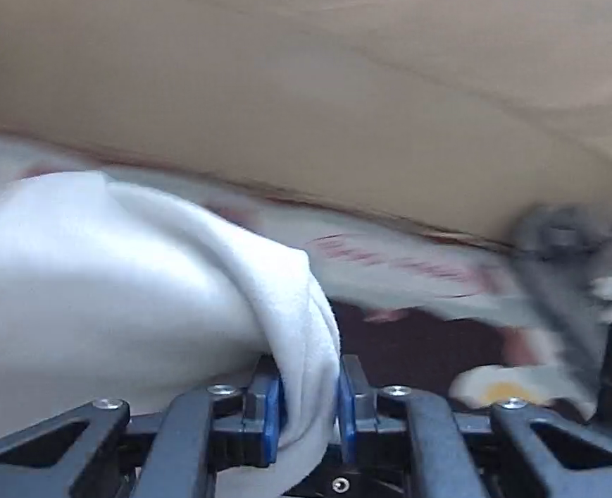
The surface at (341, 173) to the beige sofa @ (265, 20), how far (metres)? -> Looks like 0.232 metres.
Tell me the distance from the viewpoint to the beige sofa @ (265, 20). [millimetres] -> Depth: 544 millimetres.
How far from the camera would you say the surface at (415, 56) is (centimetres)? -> Depth: 60.7 centimetres.
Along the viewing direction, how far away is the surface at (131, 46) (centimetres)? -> 52.8 centimetres or so.
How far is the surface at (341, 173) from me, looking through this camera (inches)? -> The depth is 27.2 inches.
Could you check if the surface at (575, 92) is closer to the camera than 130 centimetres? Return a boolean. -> true
